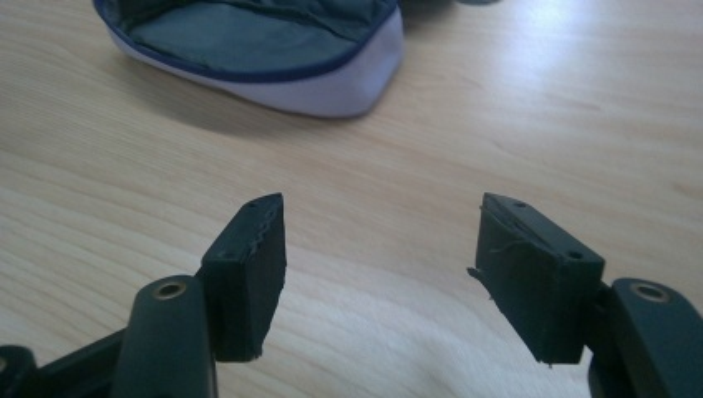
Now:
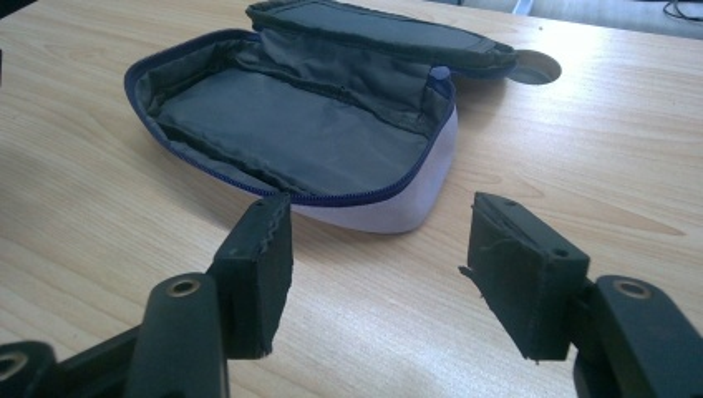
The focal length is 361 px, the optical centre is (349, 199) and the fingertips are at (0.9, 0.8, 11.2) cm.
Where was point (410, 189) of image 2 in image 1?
[355, 70]
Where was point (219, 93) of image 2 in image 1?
[186, 20]
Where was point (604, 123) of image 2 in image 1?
[546, 32]
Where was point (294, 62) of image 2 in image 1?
out of view
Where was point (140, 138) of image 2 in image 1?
[111, 63]
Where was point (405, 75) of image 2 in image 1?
out of view
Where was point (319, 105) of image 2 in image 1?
[280, 27]
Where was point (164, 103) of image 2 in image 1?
[134, 28]
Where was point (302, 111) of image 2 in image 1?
[264, 32]
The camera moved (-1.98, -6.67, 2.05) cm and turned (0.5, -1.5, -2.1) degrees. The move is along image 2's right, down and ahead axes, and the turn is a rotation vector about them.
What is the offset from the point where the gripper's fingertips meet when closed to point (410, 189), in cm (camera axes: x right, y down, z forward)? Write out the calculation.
In image 1: (355, 70)
Lens distortion: small
Corrected for the turn = (355, 70) rotated by (-0.5, 1.5, 2.1) degrees = (369, 74)
Disparity in y = 74 - 189 = -115 px
Pixels from centre = 74 - 199 = -125 px
Depth = (focal length × move down - pixels from centre × move ahead) / disparity = (361 × (-6.67) - (-125) × 2.05) / (-115) = (-2407.87 - (-256.25)) / (-115) = -2151.62 / (-115) = 18.7 cm
Right of the camera = (x - centre x) × depth / focal length = (410 - 349) × 18.7 / 361 = 3.2 cm
Down from the camera = (y - centre y) × depth / focal length = (189 - 199) × 18.7 / 361 = -0.5 cm
From the fingertips = (right, down, depth) - fingertips = (3.2, -0.5, 18.7) - (0.9, 0.8, 11.2) = (2.3, -1.3, 7.5) cm
Between the fingers? no
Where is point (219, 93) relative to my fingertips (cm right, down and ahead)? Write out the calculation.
In image 1: (186, 20)
Lens distortion: small
Corrected for the turn = (186, 20) rotated by (-0.5, 1.5, 2.1) degrees = (204, 20)
Disparity in y = 20 - 93 = -73 px
Pixels from centre = 20 - 199 = -179 px
Depth = (focal length × move down - pixels from centre × move ahead) / disparity = (361 × (-6.67) - (-179) × 2.05) / (-73) = (-2407.87 - (-366.95)) / (-73) = -2040.92 / (-73) = 28.0 cm
Right of the camera = (x - centre x) × depth / focal length = (219 - 349) × 28.0 / 361 = -10.1 cm
Down from the camera = (y - centre y) × depth / focal length = (93 - 199) × 28.0 / 361 = -8.2 cm
From the fingertips = (right, down, depth) - fingertips = (-10.1, -8.2, 28.0) - (0.9, 0.8, 11.2) = (-11.0, -9.0, 16.8) cm
Between the fingers? no
